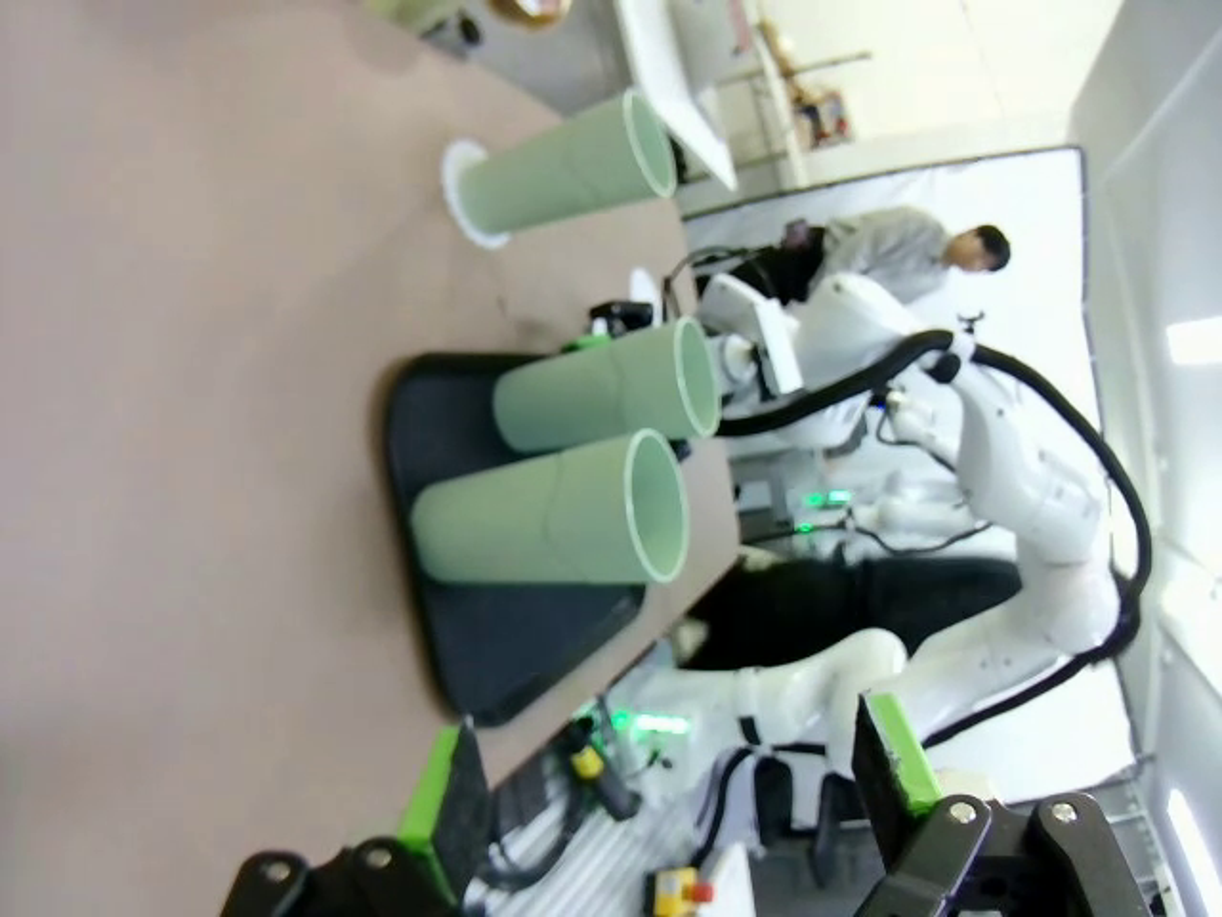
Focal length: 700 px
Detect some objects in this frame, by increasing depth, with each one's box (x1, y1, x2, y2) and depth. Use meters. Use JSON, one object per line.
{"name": "light green cup", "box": [411, 430, 689, 585], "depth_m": 0.358}
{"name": "light green cup", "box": [458, 90, 678, 233], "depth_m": 0.457}
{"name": "light green cup", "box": [493, 317, 720, 453], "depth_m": 0.460}
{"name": "black tray", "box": [384, 353, 645, 726], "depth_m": 0.494}

